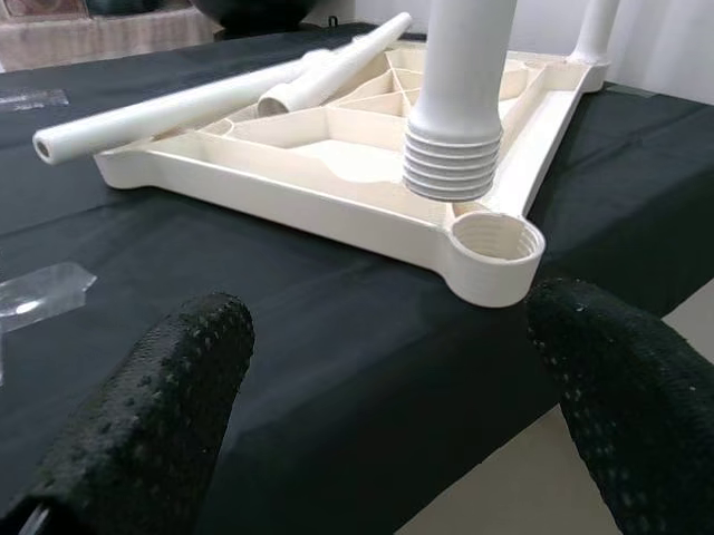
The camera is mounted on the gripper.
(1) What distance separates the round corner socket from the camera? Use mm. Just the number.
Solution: 248
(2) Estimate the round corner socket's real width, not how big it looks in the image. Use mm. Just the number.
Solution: 44
